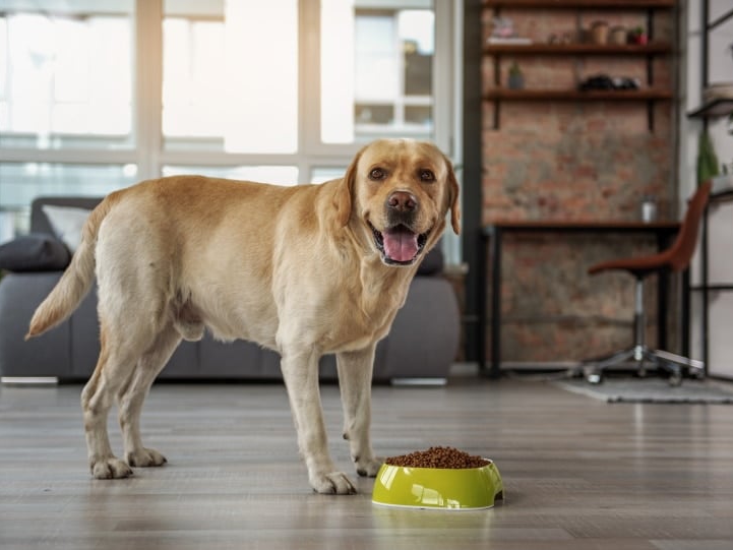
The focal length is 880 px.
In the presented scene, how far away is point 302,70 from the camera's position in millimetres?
6278

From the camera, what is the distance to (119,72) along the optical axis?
6247 mm

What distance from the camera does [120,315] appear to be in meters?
2.20

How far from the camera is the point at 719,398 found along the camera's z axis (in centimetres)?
426

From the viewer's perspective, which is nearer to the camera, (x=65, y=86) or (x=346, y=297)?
(x=346, y=297)

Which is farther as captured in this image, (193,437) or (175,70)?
(175,70)

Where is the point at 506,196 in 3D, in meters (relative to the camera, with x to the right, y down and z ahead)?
(0.97, -0.54, 6.15)

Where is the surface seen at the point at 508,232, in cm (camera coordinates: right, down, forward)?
(98, -29, 609)

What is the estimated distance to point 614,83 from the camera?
6050 millimetres

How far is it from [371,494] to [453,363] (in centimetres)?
417

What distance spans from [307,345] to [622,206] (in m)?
4.63

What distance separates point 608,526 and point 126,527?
91cm

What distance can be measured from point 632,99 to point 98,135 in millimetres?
3738

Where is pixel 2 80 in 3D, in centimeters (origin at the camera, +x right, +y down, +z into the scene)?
(-255, -136, 618)

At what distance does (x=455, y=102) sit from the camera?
6305 mm

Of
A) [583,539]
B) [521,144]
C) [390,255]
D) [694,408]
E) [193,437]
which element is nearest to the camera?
[583,539]

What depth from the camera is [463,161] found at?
613 cm

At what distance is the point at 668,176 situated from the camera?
6.24m

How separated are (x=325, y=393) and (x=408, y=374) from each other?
0.66 m

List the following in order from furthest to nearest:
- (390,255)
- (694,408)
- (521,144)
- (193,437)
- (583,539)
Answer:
(521,144) > (694,408) > (193,437) > (390,255) > (583,539)

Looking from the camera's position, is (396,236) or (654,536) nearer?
(654,536)

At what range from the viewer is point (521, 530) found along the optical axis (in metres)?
1.66

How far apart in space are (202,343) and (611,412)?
7.37ft
